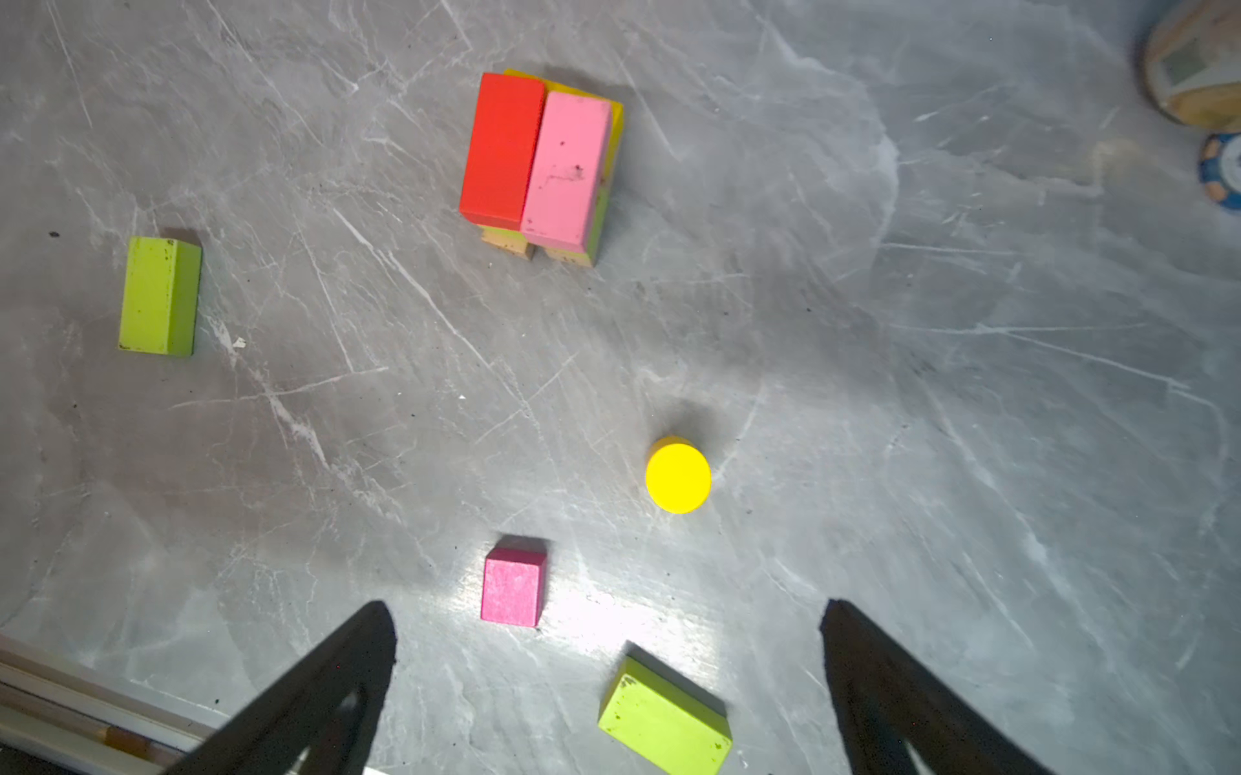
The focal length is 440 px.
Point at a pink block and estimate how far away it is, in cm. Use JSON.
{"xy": [558, 214], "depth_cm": 19.1}
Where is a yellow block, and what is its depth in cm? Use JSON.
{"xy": [678, 472], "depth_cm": 20.0}
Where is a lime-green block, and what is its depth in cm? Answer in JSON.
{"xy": [165, 262], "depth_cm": 24.1}
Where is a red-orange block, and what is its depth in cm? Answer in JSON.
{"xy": [506, 114], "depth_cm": 19.4}
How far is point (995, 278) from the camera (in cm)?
21.8
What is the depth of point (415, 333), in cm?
24.3
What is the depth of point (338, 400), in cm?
24.7
